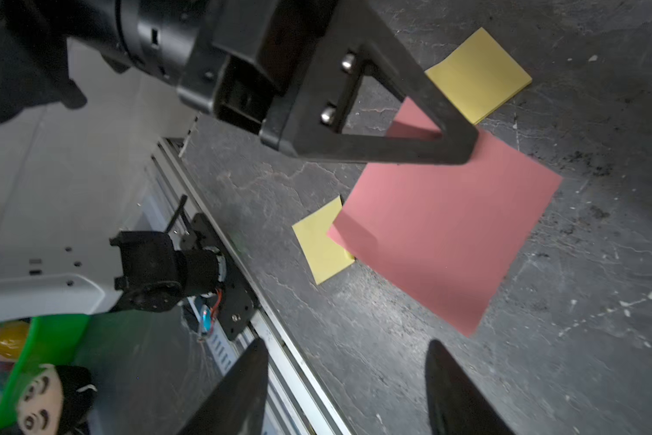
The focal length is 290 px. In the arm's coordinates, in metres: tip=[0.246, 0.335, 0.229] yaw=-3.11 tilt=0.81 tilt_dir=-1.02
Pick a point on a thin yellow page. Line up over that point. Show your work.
Thin yellow page: pixel (478, 75)
Spot straight below the gripper: (454, 288)
Error right in the image ~ 0.039 m
Error up in the image ~ 0.198 m
Image right, in the arm's axes = (cos(yaw), sin(yaw)) = (cos(-3.11), sin(-3.11)) = (-1.000, -0.032)
Image up, in the arm's axes = (-sin(yaw), cos(yaw)) = (0.032, -1.000)
Move = error right * image right + error up * image up = 0.039 * (-1.000, -0.032) + 0.198 * (0.032, -1.000) = (-0.033, -0.199) m
Target = tip + move = (0.246, 0.335) + (-0.033, -0.199) = (0.213, 0.136) m
Distance to move = sqrt((-0.033)**2 + (-0.199)**2) = 0.202 m
Lined up before moving (within 0.02 m)? 0.202 >= 0.02, so no
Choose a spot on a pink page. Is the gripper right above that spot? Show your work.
Pink page: pixel (438, 225)
Spot straight below the gripper: (454, 288)
Error right in the image ~ 0.022 m (measured in the arm's xy plane; from this camera angle, the point appears left of the landing spot)
Error up in the image ~ 0.041 m
Image right, in the arm's axes = (cos(yaw), sin(yaw)) = (cos(-3.11), sin(-3.11)) = (-1.000, -0.032)
Image up, in the arm's axes = (-sin(yaw), cos(yaw)) = (0.032, -1.000)
Move = error right * image right + error up * image up = 0.022 * (-1.000, -0.032) + 0.041 * (0.032, -1.000) = (-0.021, -0.042) m
Target = tip + move = (0.246, 0.335) + (-0.021, -0.042) = (0.225, 0.293) m
Distance to move = sqrt((-0.021)**2 + (-0.042)**2) = 0.047 m
Lined up (within 0.02 m)? 0.047 >= 0.02, so no
